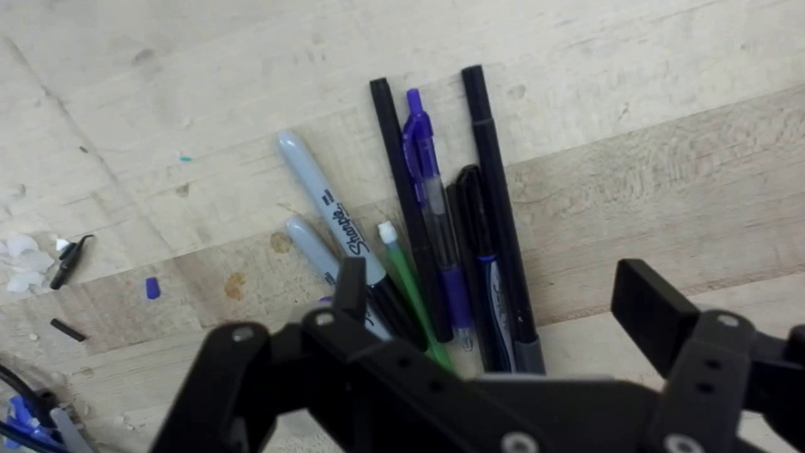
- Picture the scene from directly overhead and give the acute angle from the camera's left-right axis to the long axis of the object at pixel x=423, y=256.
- 76 deg
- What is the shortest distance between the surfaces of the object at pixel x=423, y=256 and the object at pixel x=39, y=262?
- 0.20 m
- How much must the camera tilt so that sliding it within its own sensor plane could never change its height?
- 24 deg
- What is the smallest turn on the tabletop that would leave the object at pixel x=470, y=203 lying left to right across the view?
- 78 deg
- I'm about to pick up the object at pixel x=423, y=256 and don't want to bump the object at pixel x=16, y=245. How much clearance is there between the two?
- 0.20 m
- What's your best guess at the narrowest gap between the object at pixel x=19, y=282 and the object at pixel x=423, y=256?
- 0.21 m
